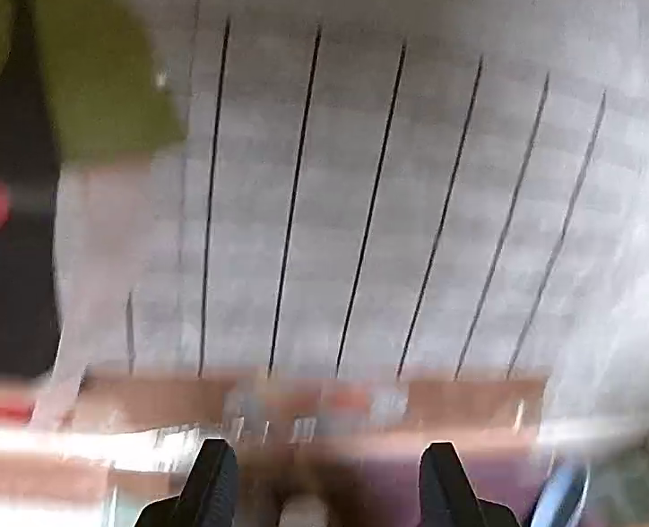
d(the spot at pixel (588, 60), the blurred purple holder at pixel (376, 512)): 265 millimeters
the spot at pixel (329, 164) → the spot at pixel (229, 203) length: 52 millimeters
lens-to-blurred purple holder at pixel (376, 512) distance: 264 millimeters
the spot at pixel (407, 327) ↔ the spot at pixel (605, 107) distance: 175 millimeters
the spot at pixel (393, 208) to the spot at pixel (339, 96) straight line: 66 millimeters
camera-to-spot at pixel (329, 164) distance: 265 millimeters
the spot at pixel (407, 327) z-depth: 323 millimeters
